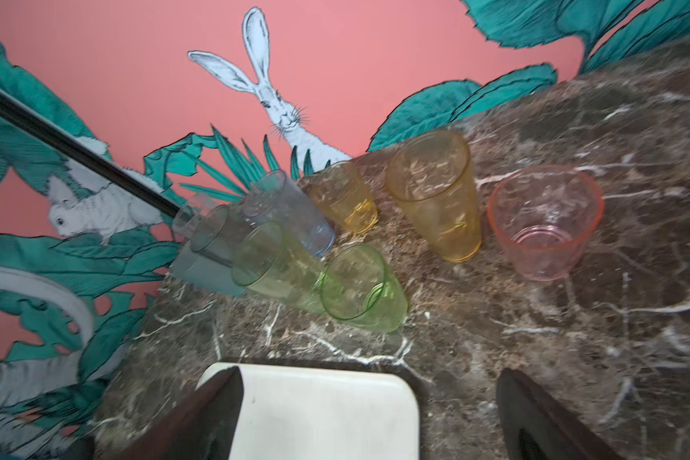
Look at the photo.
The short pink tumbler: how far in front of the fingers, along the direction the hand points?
around 22.0 centimeters

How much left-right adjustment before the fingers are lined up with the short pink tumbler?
20.6 centimeters right

